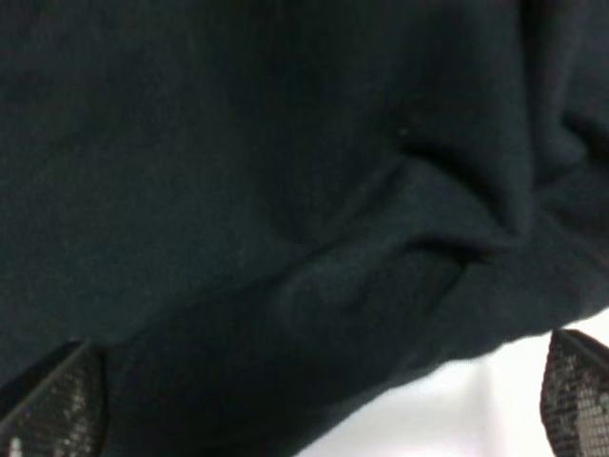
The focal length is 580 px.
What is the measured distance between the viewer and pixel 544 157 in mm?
142

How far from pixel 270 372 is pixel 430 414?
0.06m

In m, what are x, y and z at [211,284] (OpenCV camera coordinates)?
(-0.024, 0.014, 0.145)

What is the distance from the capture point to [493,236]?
0.14 meters

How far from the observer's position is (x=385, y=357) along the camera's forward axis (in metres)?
0.14

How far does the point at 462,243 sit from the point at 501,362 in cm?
4.8

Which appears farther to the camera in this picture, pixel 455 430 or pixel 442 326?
pixel 455 430

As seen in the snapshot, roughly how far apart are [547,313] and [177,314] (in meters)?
0.09

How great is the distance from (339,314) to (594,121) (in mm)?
77

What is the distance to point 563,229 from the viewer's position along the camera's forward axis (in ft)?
0.48

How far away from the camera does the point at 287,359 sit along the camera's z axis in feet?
0.46

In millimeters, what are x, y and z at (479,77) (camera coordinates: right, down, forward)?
(39, -35, 134)

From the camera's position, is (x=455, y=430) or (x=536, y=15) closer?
(x=536, y=15)

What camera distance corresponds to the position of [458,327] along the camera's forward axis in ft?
0.47

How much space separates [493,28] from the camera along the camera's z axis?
0.13 m

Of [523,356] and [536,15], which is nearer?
[536,15]

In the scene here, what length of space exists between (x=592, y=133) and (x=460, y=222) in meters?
0.04

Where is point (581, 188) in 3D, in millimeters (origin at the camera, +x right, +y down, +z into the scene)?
(68, -10, 146)

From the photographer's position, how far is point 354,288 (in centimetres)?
14.3

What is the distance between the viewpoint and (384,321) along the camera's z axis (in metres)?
0.14

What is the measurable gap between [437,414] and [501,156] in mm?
79
